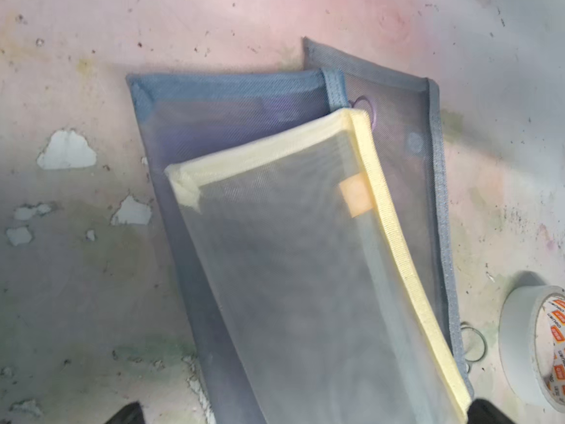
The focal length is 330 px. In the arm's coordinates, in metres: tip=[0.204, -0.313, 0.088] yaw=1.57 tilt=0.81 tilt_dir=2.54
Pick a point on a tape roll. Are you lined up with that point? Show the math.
Tape roll: pixel (535, 370)
Spot straight below the gripper: (225, 355)
Gap right in the picture ~ 0.228 m
Gap up in the picture ~ -0.029 m
Picture right, in the arm's axes = (cos(yaw), sin(yaw)) = (cos(1.57), sin(1.57)) = (0.001, 1.000)
Picture up, in the arm's axes = (-sin(yaw), cos(yaw)) = (-1.000, 0.001)
Move = gap right * picture right + gap up * picture up = 0.228 * (0.001, 1.000) + (-0.029) * (-1.000, 0.001) = (0.029, 0.228) m
Goal = tip + move = (0.204, -0.313) + (0.029, 0.228) = (0.233, -0.085) m
Distance to move = sqrt(0.029**2 + 0.228**2) = 0.230 m
Lined up (within 0.02 m)? 0.230 >= 0.02, so no
